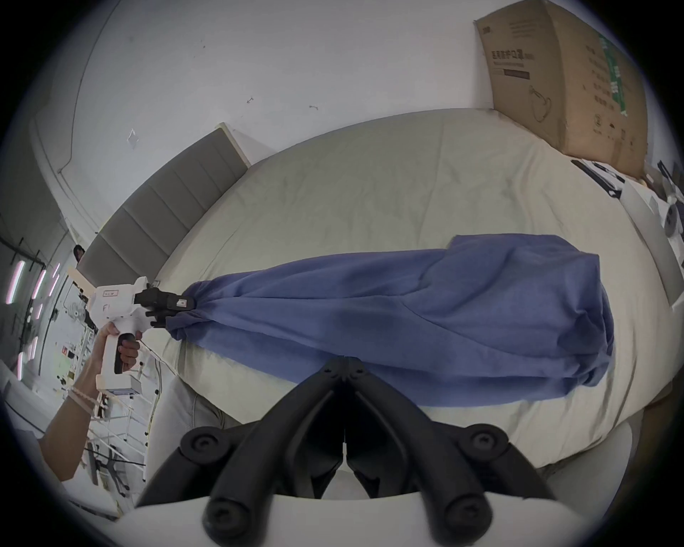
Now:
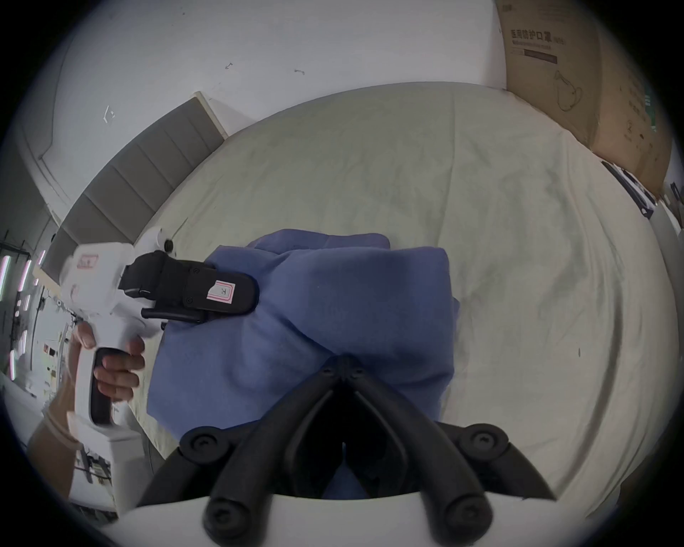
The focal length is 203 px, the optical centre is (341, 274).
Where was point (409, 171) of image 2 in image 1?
[404, 193]
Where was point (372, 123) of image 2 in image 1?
[379, 158]
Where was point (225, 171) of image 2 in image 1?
[263, 196]
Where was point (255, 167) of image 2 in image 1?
[292, 193]
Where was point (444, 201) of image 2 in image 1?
[426, 210]
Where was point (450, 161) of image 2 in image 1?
[433, 184]
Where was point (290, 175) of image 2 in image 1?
[323, 200]
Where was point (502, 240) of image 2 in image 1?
[460, 228]
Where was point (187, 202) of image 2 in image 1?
[229, 220]
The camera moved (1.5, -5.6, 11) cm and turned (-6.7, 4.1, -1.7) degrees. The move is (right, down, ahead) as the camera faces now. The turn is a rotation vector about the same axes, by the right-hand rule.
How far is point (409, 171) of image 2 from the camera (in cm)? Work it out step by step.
Same point in image 1: (404, 193)
Lens distortion: too large to triangulate
Estimated depth ≈ 20.0 cm
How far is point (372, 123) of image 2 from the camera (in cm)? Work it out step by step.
Same point in image 1: (379, 158)
Lens distortion: too large to triangulate
Estimated depth ≈ 31.0 cm
